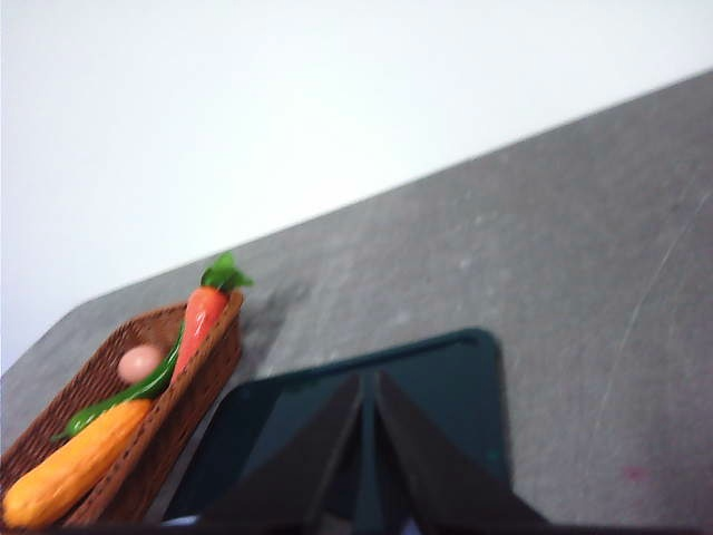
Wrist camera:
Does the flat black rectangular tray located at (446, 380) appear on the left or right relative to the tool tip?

right

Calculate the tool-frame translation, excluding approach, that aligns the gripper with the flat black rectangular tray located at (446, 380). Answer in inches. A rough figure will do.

right by 2 in, down by 6 in

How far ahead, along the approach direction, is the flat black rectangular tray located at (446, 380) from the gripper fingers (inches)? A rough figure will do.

8 in

